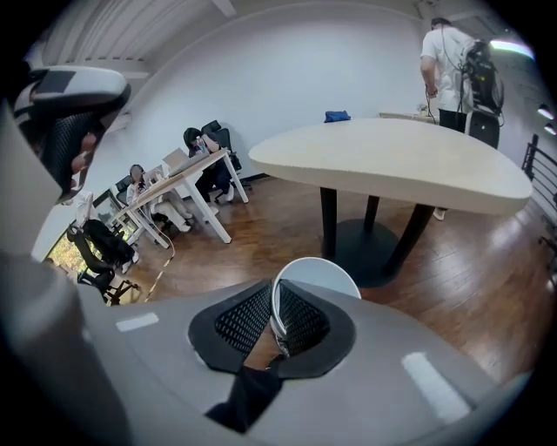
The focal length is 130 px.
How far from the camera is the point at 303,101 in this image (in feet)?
4.400

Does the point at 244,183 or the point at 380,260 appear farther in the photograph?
the point at 244,183

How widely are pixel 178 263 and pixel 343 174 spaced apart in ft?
5.166

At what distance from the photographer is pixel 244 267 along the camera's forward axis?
91.5 centimetres

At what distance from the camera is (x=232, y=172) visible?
1381 millimetres

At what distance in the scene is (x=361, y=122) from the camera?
0.455m

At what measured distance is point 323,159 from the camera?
6.03 inches

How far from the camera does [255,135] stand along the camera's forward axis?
1685 millimetres

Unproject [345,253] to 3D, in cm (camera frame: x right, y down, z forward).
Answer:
(41.0, 21.0, 74.3)

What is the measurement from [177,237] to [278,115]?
7.073 feet

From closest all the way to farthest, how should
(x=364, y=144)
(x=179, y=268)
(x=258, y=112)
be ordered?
(x=364, y=144) < (x=179, y=268) < (x=258, y=112)

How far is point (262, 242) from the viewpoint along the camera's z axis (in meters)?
1.056

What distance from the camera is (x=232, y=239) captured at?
46.49 inches

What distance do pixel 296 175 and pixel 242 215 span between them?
4.415ft

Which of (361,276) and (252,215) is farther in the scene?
(252,215)

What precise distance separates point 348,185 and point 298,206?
3.840ft

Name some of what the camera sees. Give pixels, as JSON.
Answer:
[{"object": "cup", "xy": [317, 276]}, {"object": "person", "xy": [449, 61]}]

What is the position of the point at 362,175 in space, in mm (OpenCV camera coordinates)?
(80, -43, 111)
